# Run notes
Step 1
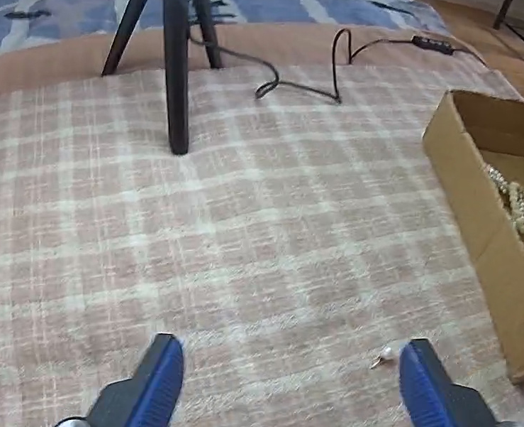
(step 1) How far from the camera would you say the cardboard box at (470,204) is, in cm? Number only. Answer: 31.8
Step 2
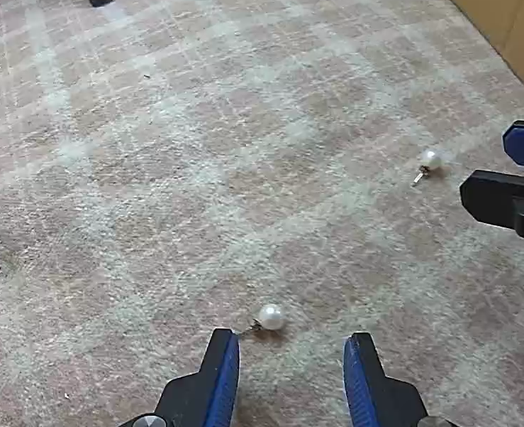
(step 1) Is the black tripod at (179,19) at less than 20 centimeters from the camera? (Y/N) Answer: N.
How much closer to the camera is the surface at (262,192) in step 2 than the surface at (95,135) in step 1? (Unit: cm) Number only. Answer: 17.5
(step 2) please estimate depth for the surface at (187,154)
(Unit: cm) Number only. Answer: 17.6
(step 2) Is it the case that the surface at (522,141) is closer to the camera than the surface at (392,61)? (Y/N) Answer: Y.
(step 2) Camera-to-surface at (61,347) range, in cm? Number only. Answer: 13.3
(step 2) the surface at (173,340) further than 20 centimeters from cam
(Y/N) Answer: N.
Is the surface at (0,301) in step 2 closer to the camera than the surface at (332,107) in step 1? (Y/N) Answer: Y.
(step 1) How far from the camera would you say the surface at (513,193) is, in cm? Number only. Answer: 34.4
